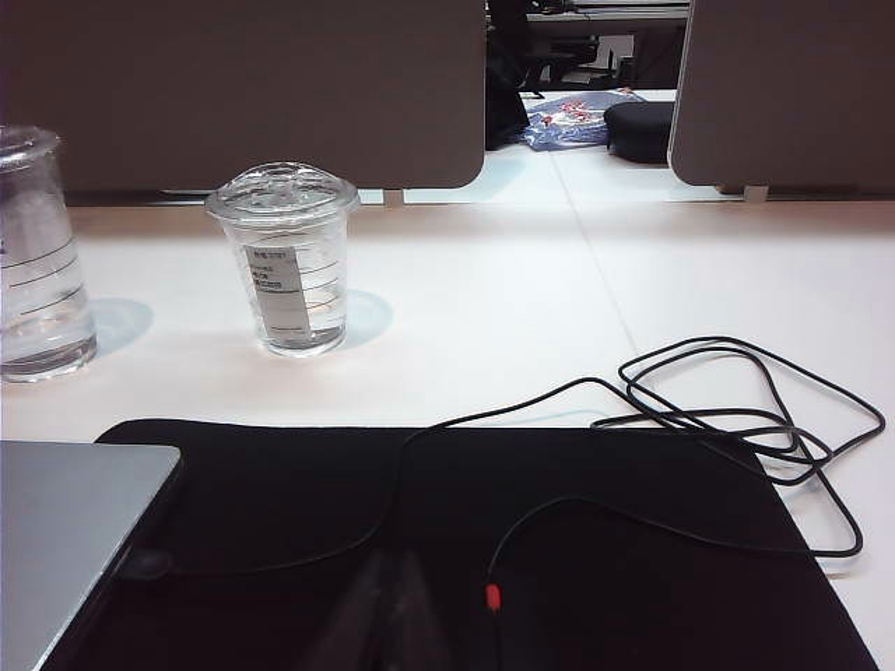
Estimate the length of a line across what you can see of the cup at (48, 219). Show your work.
Actual size ≈ 15.5 cm
Endpoints: (48, 132), (48, 376)
Apparent size = 376 - 132 = 244 px
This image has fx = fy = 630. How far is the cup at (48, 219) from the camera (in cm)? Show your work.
Distance from the camera = focal length · actual size / apparent size = 630 · 15.5 / 244 = 40.0 cm
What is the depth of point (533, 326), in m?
0.475
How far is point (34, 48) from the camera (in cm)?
62.7
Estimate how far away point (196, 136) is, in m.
0.674
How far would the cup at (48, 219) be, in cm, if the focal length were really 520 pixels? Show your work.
Distance from the camera = focal length · actual size / apparent size = 520 · 15.5 / 244 = 33.0 cm
